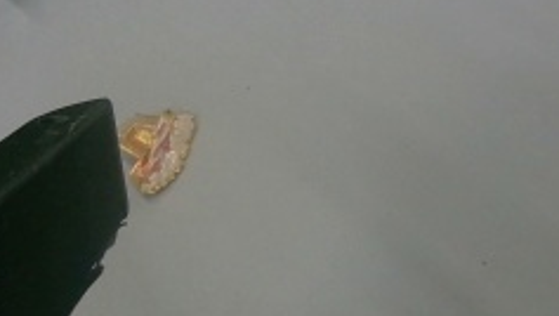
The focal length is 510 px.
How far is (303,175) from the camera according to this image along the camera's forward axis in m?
0.20

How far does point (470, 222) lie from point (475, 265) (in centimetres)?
1.4

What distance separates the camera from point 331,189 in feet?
0.63

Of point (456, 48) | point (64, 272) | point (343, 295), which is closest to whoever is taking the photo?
point (64, 272)

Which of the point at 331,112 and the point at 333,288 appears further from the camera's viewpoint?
the point at 331,112

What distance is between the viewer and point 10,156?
0.07 m

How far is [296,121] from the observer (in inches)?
8.28

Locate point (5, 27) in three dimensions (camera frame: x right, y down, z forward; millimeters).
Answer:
(-149, -72, 292)

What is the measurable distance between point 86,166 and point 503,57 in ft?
0.55

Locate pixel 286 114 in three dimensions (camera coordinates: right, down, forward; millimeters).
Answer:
(3, -18, 213)

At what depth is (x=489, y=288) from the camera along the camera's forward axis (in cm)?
16.2

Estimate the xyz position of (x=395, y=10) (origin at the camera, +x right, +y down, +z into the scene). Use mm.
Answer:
(51, -65, 220)

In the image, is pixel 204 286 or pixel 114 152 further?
pixel 204 286

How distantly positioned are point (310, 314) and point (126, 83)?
0.14m

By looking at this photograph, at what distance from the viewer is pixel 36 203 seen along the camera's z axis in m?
0.07

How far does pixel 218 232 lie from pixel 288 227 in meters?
0.03

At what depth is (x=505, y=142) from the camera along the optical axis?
0.588 ft

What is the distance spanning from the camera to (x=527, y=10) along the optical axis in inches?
7.83

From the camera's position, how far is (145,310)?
0.642 feet

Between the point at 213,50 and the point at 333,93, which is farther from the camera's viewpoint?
the point at 213,50

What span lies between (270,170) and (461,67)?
0.285 feet

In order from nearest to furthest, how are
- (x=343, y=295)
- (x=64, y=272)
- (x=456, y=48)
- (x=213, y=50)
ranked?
(x=64, y=272)
(x=343, y=295)
(x=456, y=48)
(x=213, y=50)
